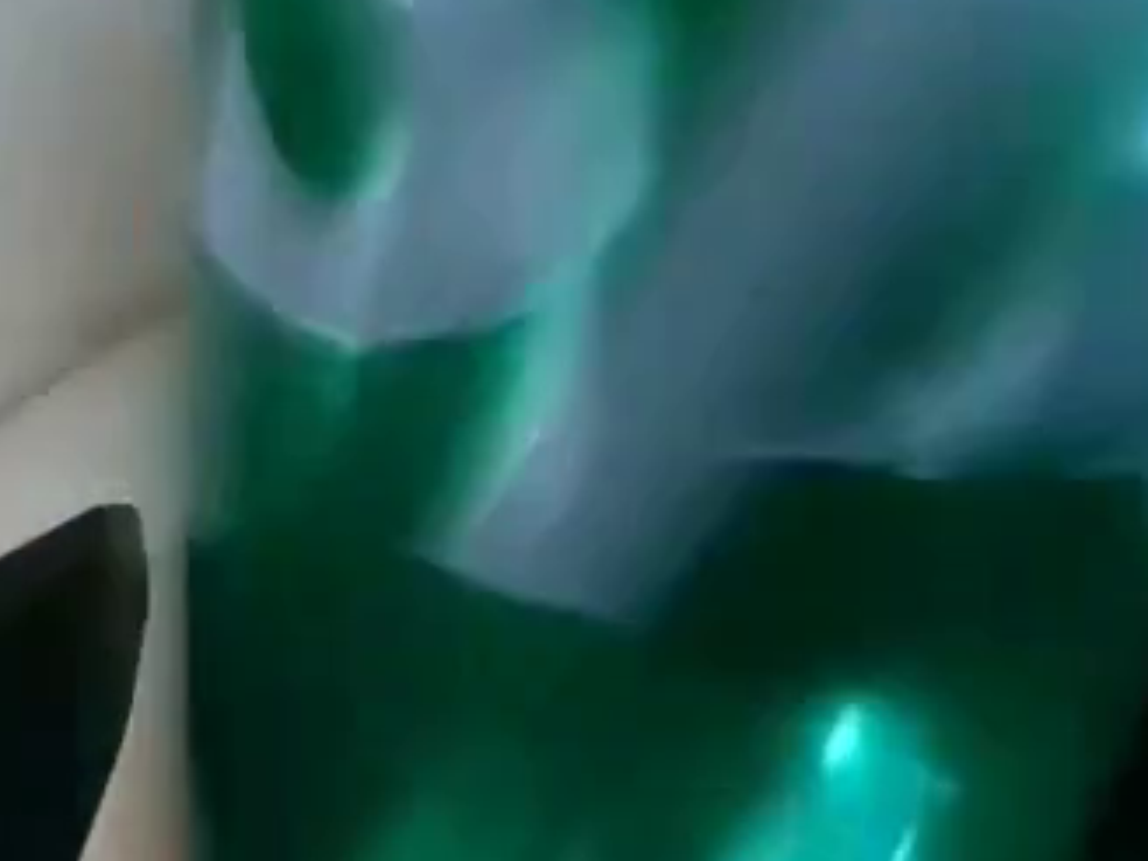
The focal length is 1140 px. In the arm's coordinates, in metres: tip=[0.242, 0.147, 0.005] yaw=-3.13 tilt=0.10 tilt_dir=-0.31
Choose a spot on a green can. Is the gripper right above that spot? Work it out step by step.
Green can: at (680, 453)
Going straight down, the gripper lands at: (578, 547)
Offset right in the picture ~ 0.009 m
Offset up in the picture ~ 0.010 m
Picture right, in the arm's axes = (cos(yaw), sin(yaw)) = (cos(-3.13), sin(-3.13)) = (-1.000, -0.012)
Picture up, in the arm's axes = (-sin(yaw), cos(yaw)) = (0.012, -1.000)
Move = offset right * picture right + offset up * picture up = 0.009 * (-1.000, -0.012) + 0.010 * (0.012, -1.000) = (-0.009, -0.010) m
Target = tip + move = (0.242, 0.147) + (-0.009, -0.010) = (0.233, 0.137) m
Distance to move = sqrt((-0.009)**2 + (-0.010)**2) = 0.013 m
Lined up (within 0.02 m)? 0.013 < 0.02, so yes
